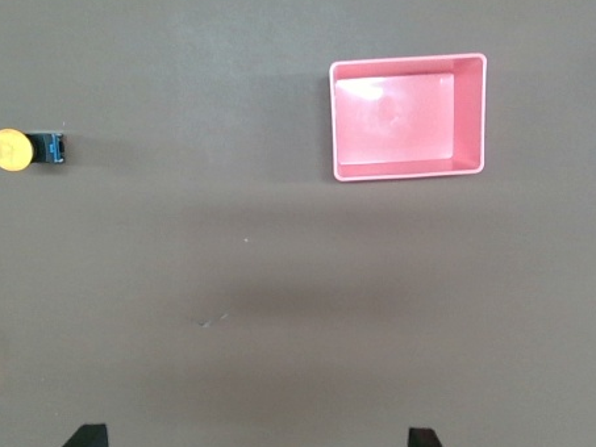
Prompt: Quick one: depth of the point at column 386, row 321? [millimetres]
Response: 591

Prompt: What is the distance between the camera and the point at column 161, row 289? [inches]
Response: 22.9

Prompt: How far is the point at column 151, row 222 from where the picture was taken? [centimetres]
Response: 56.6

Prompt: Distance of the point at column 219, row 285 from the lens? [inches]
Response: 22.9

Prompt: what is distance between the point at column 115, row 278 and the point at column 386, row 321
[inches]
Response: 12.5

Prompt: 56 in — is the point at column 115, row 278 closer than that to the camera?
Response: yes

